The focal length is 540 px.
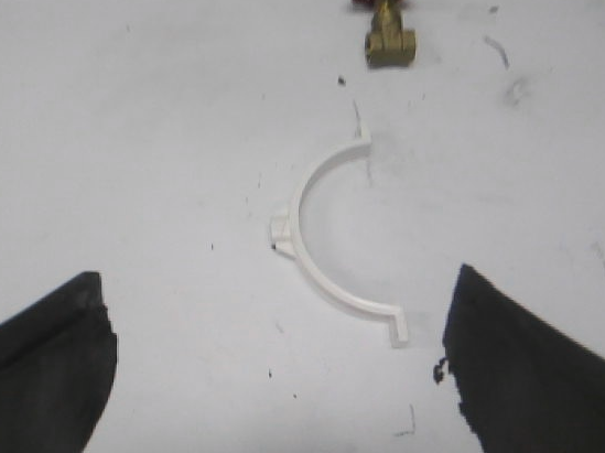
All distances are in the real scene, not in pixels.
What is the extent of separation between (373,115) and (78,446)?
329 mm

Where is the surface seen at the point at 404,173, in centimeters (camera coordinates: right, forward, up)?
(7.0, 37.0, 3.6)

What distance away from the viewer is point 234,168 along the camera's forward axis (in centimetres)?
36.6

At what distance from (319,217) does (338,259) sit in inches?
1.23

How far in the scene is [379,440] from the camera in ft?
0.994

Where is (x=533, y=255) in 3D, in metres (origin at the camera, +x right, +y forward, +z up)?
(0.146, 0.350, -0.018)

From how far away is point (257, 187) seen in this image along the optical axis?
14.22 inches

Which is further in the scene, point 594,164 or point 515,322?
point 594,164

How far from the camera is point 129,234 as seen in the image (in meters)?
0.343

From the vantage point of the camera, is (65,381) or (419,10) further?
(419,10)

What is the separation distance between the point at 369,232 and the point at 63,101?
23.6 cm

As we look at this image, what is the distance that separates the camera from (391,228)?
1.161 feet

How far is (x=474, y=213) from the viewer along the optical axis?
360mm

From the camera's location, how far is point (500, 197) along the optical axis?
1.199 ft

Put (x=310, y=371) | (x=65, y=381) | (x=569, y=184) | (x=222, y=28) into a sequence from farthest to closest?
(x=222, y=28) → (x=569, y=184) → (x=310, y=371) → (x=65, y=381)

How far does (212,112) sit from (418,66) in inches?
6.30

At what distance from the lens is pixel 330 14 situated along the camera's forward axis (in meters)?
0.426

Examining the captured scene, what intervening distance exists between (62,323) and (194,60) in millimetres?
345

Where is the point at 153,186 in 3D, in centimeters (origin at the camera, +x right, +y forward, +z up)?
(-9.9, 35.7, 2.6)

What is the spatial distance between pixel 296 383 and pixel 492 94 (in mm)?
250

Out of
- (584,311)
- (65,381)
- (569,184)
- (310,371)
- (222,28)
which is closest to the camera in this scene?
(65,381)

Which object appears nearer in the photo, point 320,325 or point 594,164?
point 320,325

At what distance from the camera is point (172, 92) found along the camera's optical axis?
0.388 m
